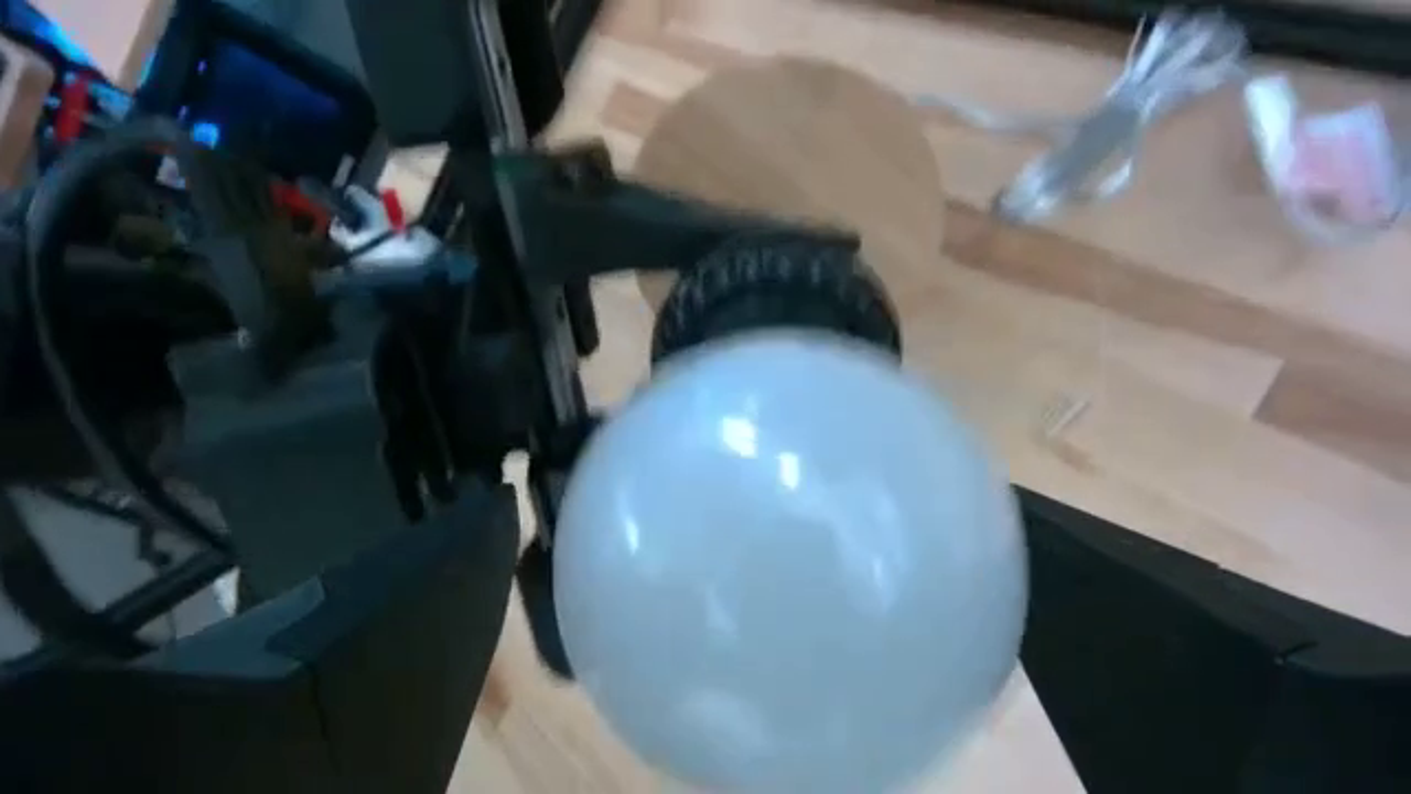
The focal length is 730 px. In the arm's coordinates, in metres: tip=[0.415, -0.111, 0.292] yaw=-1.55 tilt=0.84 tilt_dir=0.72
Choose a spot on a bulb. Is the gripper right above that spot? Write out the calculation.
Bulb: pixel (790, 583)
Spot straight below the gripper: (772, 516)
Error right in the picture: about 0.017 m
Error up in the picture: about -0.010 m
Picture right, in the arm's axes = (cos(yaw), sin(yaw)) = (cos(-1.55), sin(-1.55)) = (0.021, -1.000)
Picture up, in the arm's axes = (-sin(yaw), cos(yaw)) = (1.000, 0.021)
Move = error right * picture right + error up * picture up = 0.017 * (0.021, -1.000) + (-0.010) * (1.000, 0.021) = (-0.010, -0.017) m
New position = tip + move = (0.415, -0.111) + (-0.010, -0.017) = (0.405, -0.128) m
Length of the move = sqrt((-0.010)^2 + (-0.017)^2) = 0.01972 m
Lined up (within 0.02 m)? 0.01972 < 0.02, so yes
